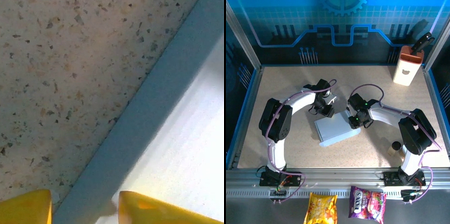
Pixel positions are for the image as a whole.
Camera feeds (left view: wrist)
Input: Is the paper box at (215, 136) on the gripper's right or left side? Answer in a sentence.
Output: To center on the paper box at (215, 136), the arm must translate right.
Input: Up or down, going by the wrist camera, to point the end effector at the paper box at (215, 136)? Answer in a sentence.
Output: The gripper, to aim squarely at the paper box at (215, 136), must move in the image up.
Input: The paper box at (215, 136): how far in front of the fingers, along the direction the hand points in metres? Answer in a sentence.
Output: Only counting the approach direction, the paper box at (215, 136) is forward of the fingertip plane by 0.019 meters.
